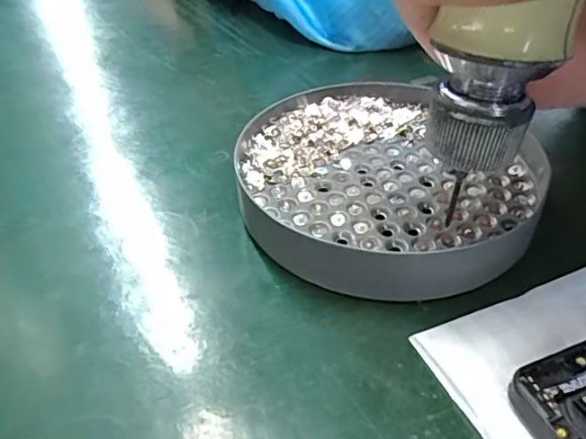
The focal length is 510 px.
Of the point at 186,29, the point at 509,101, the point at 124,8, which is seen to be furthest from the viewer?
the point at 124,8

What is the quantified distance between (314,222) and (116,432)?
9.0cm

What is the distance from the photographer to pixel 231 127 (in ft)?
0.840

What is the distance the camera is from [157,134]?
25.2 centimetres

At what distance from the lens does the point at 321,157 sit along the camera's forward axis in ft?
0.693

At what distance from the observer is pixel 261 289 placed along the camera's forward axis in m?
0.172

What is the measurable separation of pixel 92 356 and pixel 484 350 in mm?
115

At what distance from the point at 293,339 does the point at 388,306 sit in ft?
0.109

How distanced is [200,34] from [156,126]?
0.411ft

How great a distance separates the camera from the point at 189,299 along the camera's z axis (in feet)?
0.554

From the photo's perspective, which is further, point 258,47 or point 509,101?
point 258,47

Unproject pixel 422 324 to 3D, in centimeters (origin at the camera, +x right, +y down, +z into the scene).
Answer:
(4.0, 3.3, 16.1)

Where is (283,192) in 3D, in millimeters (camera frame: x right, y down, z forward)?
(-4, -10, 196)

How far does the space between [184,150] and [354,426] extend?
0.495 ft

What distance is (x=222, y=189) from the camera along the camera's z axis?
21.6 cm

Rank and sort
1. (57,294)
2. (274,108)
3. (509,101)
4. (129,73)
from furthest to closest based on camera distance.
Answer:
(129,73)
(274,108)
(57,294)
(509,101)

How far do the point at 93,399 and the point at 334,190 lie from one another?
10.8 cm

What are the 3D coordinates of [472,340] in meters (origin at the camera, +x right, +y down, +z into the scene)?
(0.053, 0.036, 0.153)

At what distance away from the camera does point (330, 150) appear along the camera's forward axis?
215 millimetres

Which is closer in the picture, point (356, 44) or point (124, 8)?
point (356, 44)

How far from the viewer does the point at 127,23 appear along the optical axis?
375mm

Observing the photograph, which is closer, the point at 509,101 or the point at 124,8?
the point at 509,101

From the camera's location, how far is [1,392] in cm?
14.3
